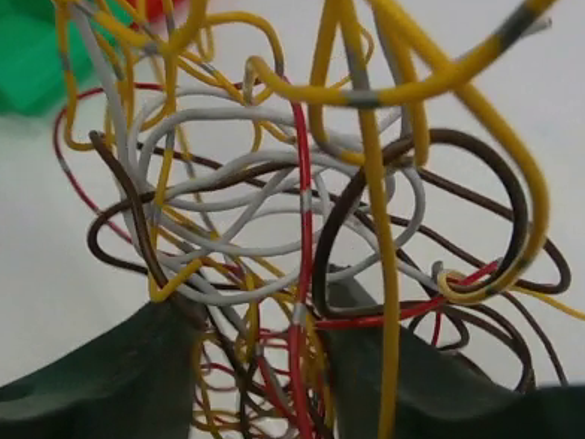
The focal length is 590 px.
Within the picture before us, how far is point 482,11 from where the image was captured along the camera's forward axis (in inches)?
17.10

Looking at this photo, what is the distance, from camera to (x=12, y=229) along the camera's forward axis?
0.37 m

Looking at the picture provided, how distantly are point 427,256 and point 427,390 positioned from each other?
9.25 inches

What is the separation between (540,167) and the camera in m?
0.33

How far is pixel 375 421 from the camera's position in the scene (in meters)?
0.07

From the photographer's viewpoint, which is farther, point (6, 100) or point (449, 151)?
point (6, 100)

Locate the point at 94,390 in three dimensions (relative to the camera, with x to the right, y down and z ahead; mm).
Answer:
(-25, 22, 76)

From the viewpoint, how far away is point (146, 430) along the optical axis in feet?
0.29

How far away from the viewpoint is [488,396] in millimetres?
70

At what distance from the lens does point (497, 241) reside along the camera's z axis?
30.3 cm

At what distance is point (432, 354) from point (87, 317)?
26.0 centimetres

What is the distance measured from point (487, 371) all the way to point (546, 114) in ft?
0.57

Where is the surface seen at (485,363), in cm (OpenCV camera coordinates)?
(8.5, 6.4, 26.2)

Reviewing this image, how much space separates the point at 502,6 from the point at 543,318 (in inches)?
10.40

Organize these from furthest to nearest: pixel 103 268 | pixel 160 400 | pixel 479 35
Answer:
pixel 479 35 > pixel 103 268 > pixel 160 400

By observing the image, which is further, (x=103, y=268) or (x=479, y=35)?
(x=479, y=35)

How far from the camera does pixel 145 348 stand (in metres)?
0.09
